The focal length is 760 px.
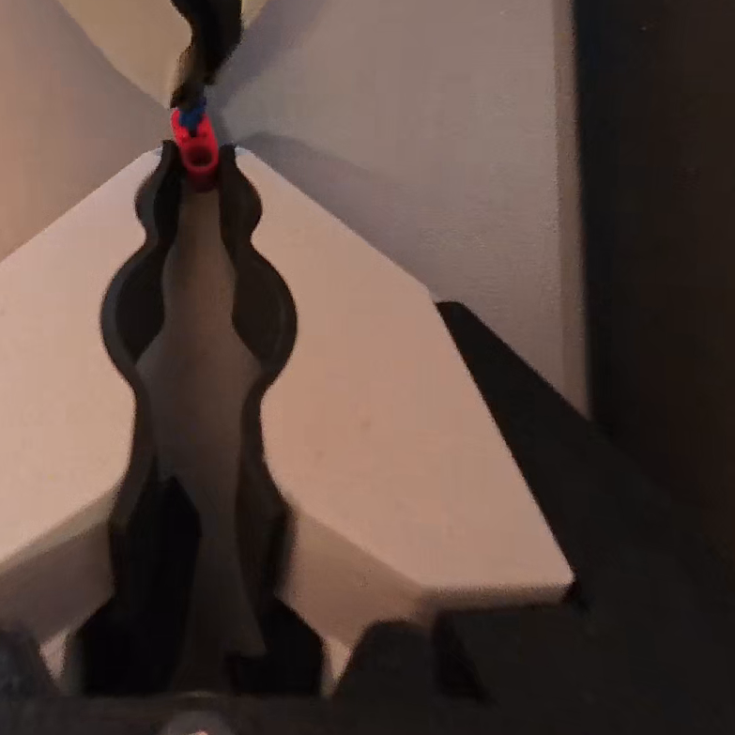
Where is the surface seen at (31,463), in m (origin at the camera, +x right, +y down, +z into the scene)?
(-0.033, 0.009, 0.071)

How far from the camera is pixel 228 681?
0.461 ft

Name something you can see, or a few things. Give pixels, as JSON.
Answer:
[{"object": "small red plastic connector", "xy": [195, 156]}]

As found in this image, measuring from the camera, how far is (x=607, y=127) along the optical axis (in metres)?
0.154

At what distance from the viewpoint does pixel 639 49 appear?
0.493 ft

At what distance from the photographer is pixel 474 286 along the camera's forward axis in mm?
154

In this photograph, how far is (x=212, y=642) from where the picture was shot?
0.141 meters

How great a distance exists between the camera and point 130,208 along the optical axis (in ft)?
0.347

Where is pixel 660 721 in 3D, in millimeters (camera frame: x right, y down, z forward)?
(20, 24, 66)

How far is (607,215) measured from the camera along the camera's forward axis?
0.153m

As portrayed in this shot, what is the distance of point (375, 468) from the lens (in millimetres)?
78
